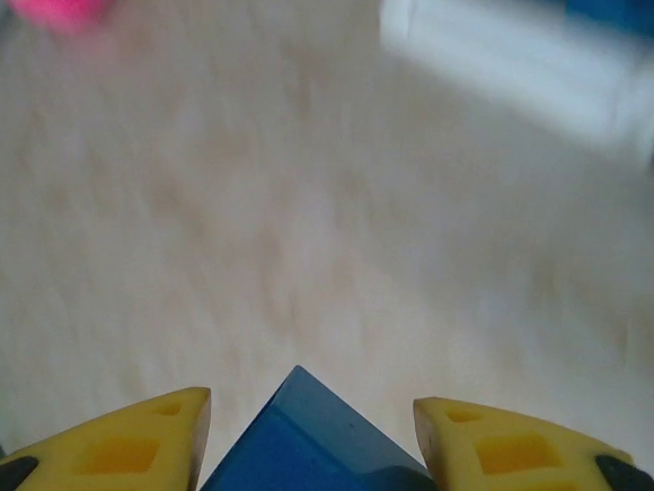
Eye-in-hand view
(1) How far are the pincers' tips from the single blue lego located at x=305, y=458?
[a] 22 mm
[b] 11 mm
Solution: [a] 22 mm
